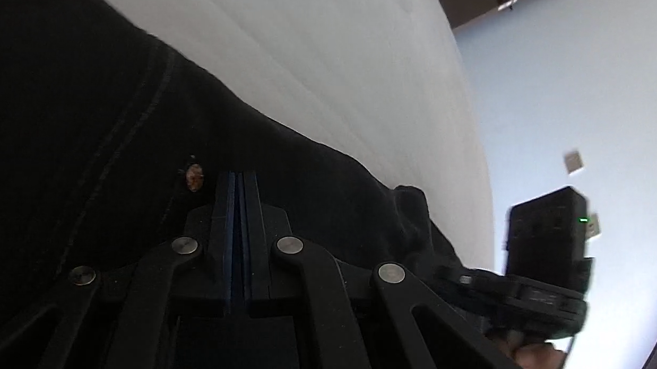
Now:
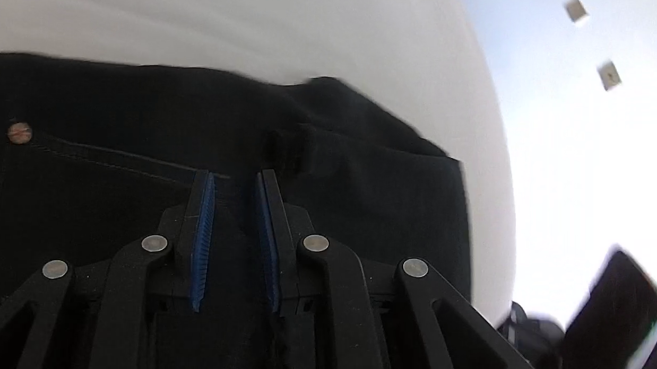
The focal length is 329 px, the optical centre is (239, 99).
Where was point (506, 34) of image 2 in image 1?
[502, 172]
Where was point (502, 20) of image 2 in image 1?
[501, 159]
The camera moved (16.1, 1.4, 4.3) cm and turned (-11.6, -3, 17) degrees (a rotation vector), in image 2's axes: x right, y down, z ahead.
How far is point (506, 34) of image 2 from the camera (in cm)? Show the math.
Same point in image 1: (502, 172)
Lens distortion: too large to triangulate
Depth ≈ 105.2 cm
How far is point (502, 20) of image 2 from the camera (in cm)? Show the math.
Same point in image 1: (501, 159)
Lens distortion: too large to triangulate
Depth ≈ 107.8 cm
